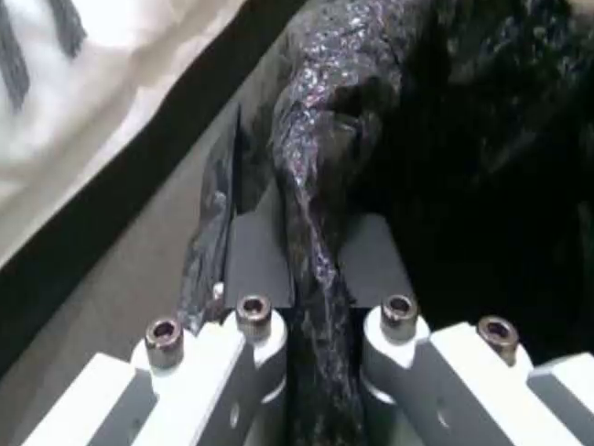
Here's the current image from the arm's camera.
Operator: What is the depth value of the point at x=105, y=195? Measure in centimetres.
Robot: 41.6 cm
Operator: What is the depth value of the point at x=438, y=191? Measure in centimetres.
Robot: 17.9 cm
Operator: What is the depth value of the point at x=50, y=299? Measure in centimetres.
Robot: 38.0 cm
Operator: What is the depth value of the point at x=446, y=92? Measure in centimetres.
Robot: 15.8 cm
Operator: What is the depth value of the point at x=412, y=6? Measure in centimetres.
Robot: 12.9 cm
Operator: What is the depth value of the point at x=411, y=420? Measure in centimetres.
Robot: 9.1 cm
